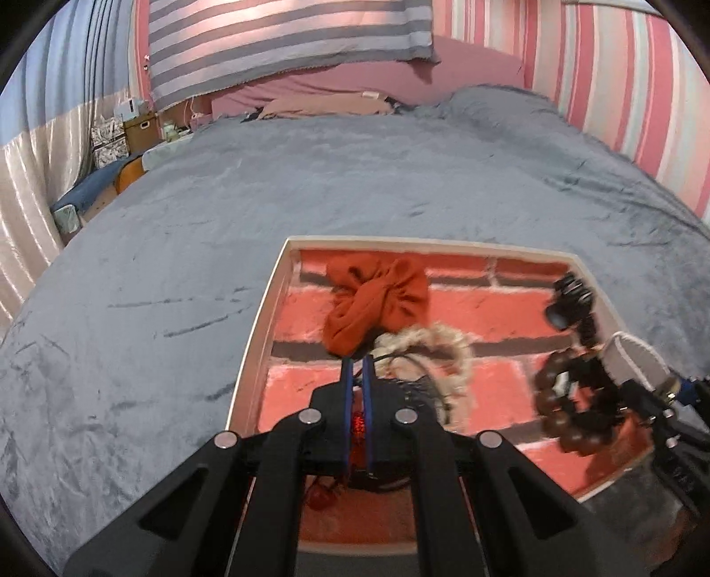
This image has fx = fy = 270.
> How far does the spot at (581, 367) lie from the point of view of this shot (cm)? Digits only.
15.7
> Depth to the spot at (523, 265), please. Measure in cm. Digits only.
26.1
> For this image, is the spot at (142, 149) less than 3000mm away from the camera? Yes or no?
Yes
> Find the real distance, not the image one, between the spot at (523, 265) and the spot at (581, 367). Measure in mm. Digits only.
137
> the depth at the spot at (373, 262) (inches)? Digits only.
8.6
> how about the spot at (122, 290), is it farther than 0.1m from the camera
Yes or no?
Yes
